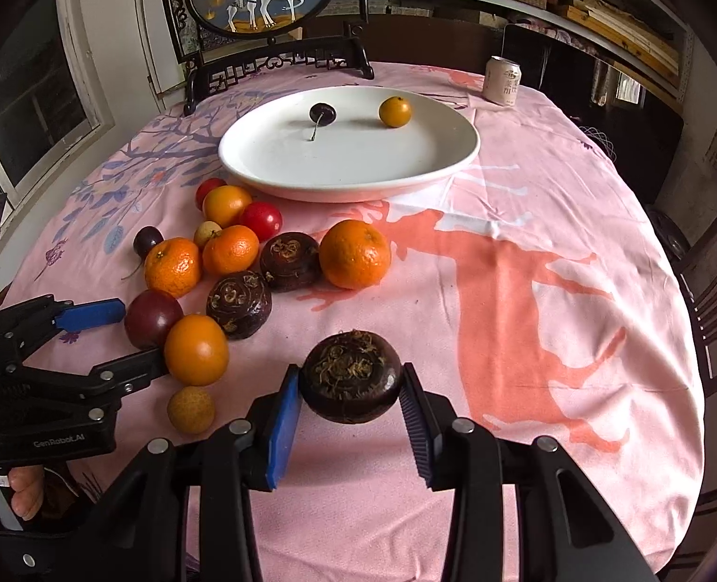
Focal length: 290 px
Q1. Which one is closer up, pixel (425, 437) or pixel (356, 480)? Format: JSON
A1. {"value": "pixel (425, 437)"}

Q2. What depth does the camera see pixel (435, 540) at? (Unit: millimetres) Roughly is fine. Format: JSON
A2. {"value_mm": 88}

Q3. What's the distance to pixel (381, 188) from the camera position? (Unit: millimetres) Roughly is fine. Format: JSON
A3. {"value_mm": 181}

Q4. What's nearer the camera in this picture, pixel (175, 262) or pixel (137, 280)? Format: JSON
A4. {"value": "pixel (175, 262)"}

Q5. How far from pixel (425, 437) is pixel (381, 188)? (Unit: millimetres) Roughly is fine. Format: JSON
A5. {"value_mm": 152}

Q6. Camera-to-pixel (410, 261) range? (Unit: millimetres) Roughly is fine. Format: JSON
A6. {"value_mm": 187}

